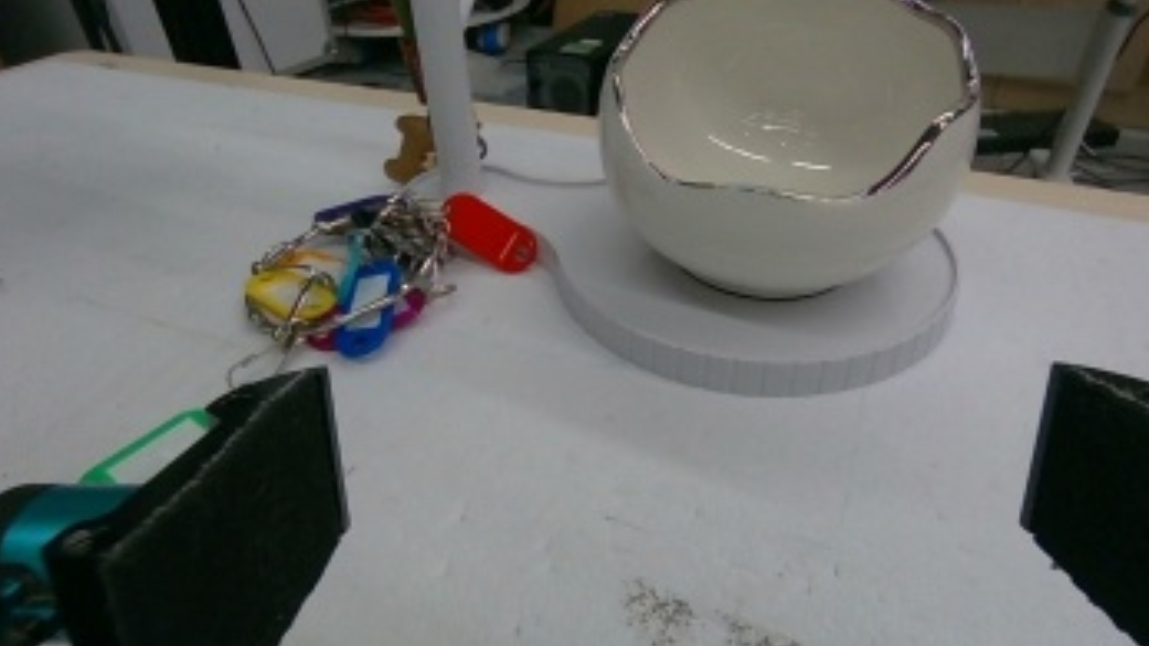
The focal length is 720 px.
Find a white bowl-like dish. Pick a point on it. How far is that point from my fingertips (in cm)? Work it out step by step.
Where the fingertips would meet: at (662, 405), depth ≈ 11.2 cm
White bowl-like dish: at (793, 91), depth ≈ 29.9 cm
Forward = object depth − fingertip depth = 29.9 − 11.2 = 18.7 cm
Right of the fingertips ≈ 6.9 cm
Down from the fingertips ≈ -12.0 cm
Total distance = √(forward² + right² + down²) = √(18.7² + 6.9² + (-12.0)²) = 23.3 cm
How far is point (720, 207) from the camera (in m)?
0.23
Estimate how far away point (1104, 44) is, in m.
1.53
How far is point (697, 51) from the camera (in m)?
0.29
